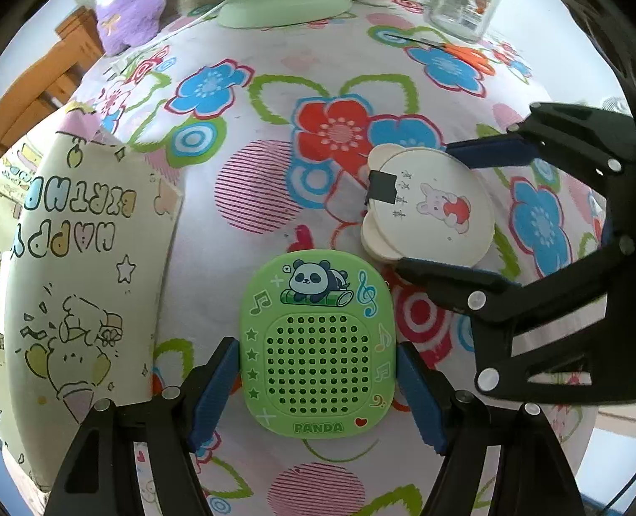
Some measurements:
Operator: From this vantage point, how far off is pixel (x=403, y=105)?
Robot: 15.9 centimetres
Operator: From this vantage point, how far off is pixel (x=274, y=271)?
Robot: 12.0 centimetres
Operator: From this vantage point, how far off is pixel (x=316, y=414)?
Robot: 10.1 centimetres
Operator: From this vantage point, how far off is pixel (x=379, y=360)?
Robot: 10.8 centimetres
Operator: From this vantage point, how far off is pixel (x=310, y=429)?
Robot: 9.9 centimetres
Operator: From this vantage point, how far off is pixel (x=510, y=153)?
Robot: 9.9 centimetres
